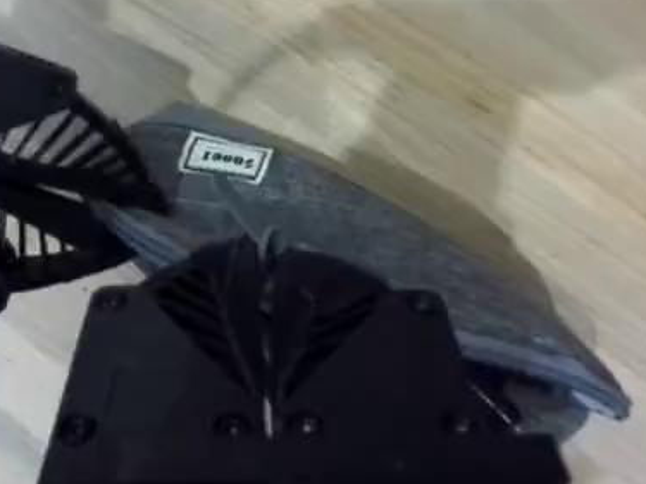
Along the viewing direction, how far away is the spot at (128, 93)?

11.8 inches.

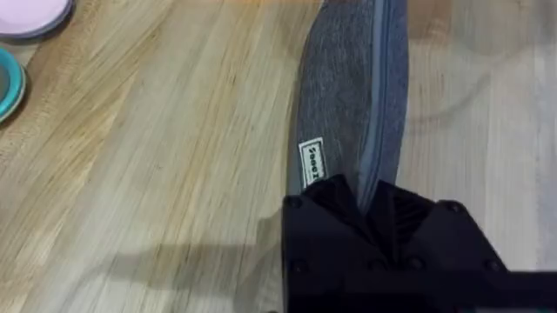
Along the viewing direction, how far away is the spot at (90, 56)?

11.0 inches.

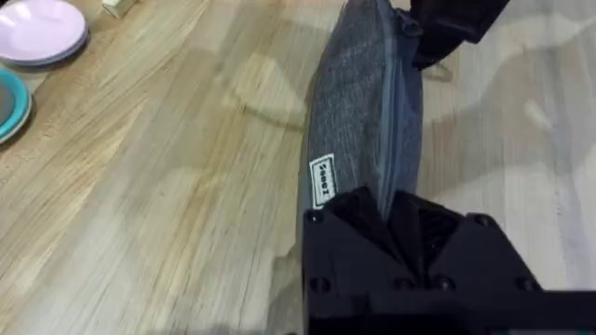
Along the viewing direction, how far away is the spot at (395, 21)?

9.3 inches.

